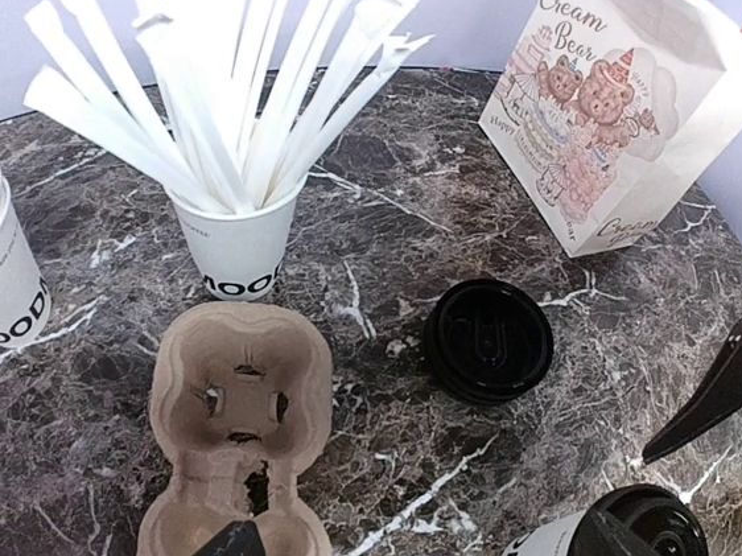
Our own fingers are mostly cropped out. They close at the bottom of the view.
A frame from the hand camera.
Input: Before grasping the cup at [24, 296], what lateral and vertical alignment move is needed?
Output: left 26 cm / up 0 cm
Input: How far away along the pointing direction is the cup at [24, 296] from the gripper fingertips?
Output: ~14 cm
Input: lateral delta fingertips to the black lid at [489, 342]
Output: right 5 cm
Input: From the fingertips, how far forward (along the gripper axis) is the black lid at [489, 342]?
Output: ~22 cm
